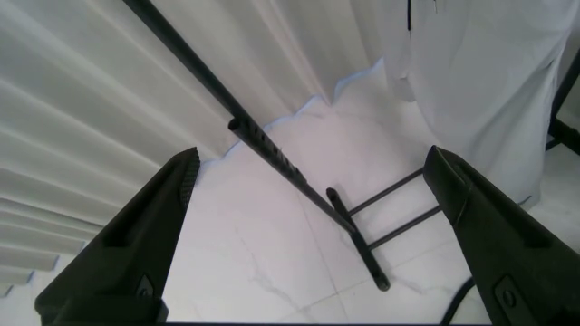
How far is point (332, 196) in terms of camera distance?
113.5 centimetres

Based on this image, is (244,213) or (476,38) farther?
(244,213)

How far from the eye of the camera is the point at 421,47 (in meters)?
0.485

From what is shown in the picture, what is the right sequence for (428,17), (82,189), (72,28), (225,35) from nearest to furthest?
1. (428,17)
2. (72,28)
3. (225,35)
4. (82,189)

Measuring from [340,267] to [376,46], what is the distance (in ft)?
3.034

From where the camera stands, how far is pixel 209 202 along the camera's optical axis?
1408mm

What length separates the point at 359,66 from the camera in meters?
1.342

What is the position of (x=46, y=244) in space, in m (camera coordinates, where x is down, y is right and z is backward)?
(0.407, -1.228, -1.483)

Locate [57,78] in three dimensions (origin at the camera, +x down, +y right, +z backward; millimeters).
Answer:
(-276, -737, -931)

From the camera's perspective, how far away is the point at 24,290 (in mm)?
1668

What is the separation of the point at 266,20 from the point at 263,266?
0.916 metres

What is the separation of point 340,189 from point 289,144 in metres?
0.344

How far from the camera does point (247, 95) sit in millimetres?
1276

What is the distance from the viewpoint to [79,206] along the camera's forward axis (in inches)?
53.12

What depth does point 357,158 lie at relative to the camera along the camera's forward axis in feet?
3.902

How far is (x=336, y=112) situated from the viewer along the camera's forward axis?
1.339m

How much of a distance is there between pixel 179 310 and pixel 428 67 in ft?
4.139

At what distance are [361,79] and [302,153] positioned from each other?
44.6 centimetres

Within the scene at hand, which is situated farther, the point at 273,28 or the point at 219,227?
the point at 219,227

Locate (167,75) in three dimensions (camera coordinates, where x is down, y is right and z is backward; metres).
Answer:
(-0.314, -0.426, -1.036)

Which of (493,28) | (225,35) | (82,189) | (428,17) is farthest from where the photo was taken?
(82,189)

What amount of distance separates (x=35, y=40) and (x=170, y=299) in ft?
3.434

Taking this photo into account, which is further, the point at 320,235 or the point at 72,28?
the point at 320,235
